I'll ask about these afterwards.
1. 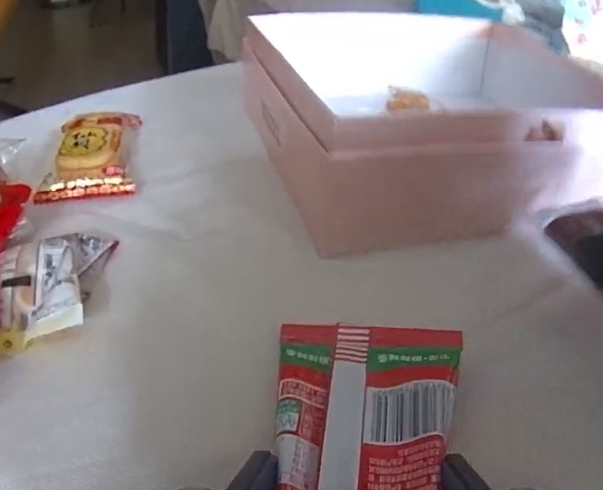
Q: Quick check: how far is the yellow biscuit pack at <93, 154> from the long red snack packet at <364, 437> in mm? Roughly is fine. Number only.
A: 222
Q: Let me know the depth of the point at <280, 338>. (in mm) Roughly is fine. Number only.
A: 213
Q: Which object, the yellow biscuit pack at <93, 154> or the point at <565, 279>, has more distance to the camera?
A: yellow biscuit pack at <93, 154>
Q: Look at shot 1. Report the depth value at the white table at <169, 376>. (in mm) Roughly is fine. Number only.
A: 196
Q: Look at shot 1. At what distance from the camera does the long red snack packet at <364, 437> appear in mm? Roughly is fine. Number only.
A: 155
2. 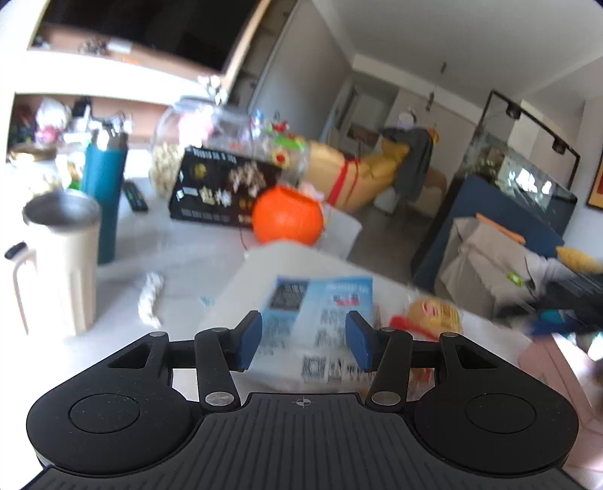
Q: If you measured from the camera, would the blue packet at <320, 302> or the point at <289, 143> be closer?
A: blue packet at <320, 302>
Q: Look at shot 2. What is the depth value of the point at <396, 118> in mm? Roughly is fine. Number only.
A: 4833
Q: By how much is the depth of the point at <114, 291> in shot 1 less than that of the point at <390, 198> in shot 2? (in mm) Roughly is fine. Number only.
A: 3598
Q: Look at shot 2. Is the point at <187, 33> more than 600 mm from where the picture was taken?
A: yes
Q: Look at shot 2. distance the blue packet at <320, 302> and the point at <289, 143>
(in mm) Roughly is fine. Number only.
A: 517
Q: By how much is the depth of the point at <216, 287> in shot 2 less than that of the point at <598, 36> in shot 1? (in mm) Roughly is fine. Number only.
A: 533
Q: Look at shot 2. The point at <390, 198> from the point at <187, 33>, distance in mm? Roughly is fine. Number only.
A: 3264
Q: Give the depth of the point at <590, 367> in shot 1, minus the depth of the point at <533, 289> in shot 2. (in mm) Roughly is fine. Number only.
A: -1104
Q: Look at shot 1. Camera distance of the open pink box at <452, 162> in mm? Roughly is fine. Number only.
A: 246
